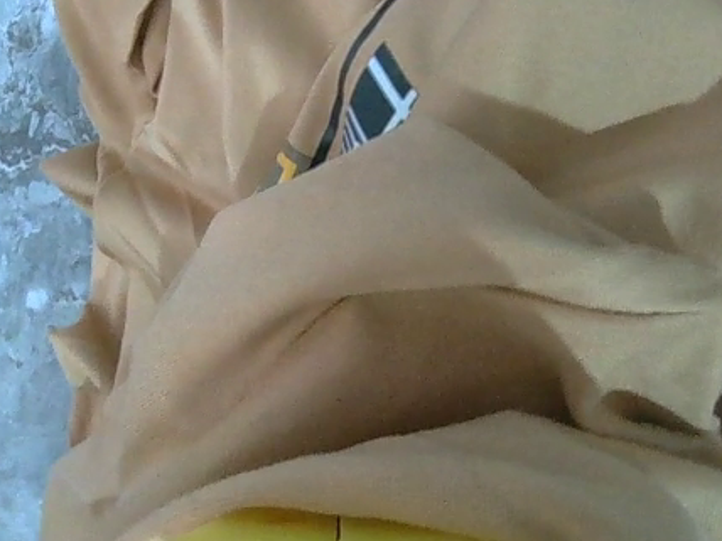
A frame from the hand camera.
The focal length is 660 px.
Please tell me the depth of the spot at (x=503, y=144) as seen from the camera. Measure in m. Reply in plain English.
I'd say 0.11m.
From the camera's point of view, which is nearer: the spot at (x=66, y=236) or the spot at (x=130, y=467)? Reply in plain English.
The closer one is the spot at (x=130, y=467).
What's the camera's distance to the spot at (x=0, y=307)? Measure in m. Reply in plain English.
Somewhere near 0.40m.
